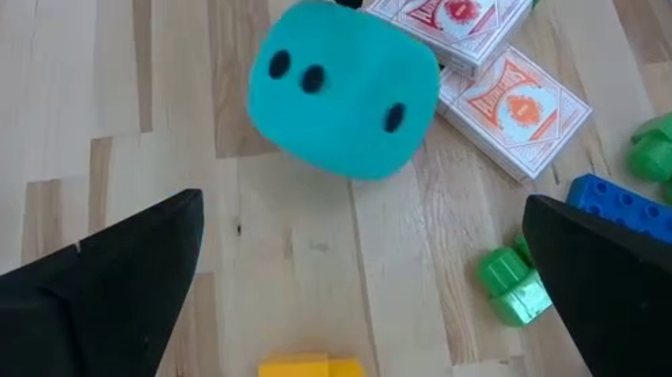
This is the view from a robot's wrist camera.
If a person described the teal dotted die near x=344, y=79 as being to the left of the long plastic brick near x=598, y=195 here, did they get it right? Yes
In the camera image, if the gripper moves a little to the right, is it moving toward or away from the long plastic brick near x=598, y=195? Toward
